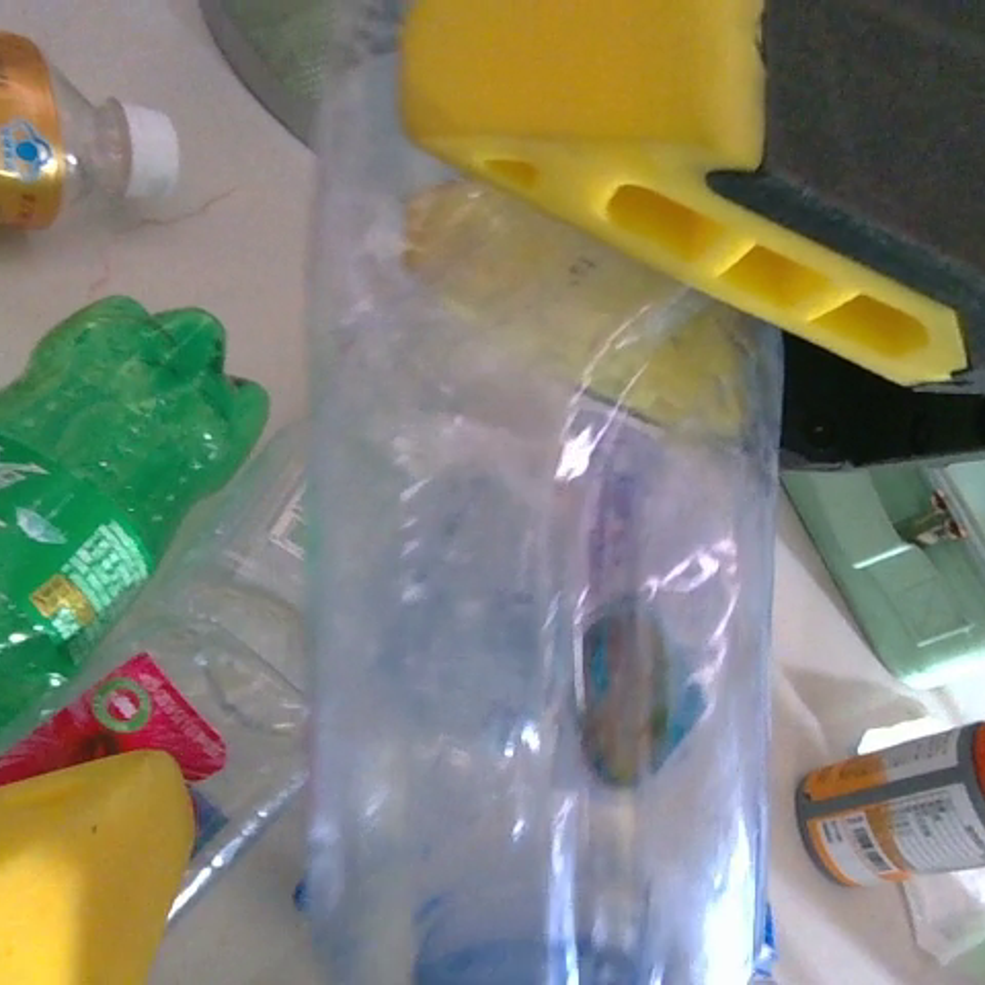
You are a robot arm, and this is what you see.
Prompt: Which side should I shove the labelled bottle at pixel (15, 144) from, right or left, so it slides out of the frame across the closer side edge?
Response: right

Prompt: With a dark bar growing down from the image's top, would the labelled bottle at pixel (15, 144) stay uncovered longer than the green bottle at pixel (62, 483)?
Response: no

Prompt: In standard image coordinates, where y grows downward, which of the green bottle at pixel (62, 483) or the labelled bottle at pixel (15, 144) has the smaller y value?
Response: the labelled bottle

